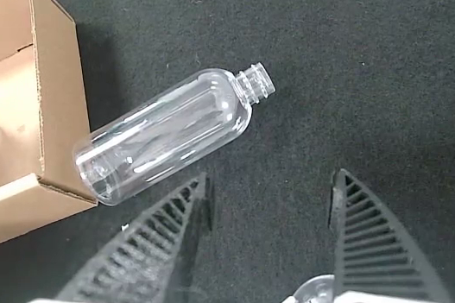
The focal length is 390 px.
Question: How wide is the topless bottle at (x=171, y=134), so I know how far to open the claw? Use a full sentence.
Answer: To grasp the topless bottle at (x=171, y=134), the gripper must open about 1.6 inches.

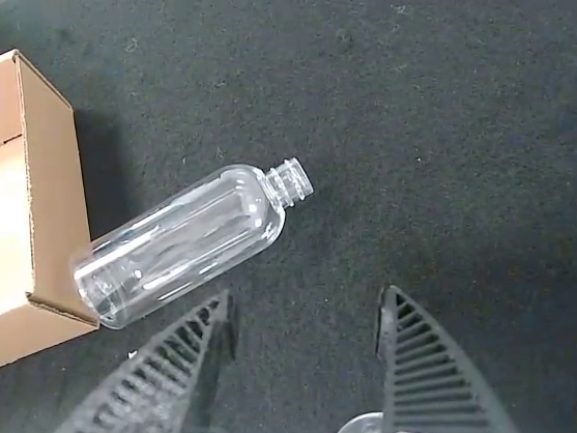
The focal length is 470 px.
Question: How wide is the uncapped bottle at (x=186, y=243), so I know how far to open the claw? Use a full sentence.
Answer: To grasp the uncapped bottle at (x=186, y=243), the gripper must open about 1.6 inches.

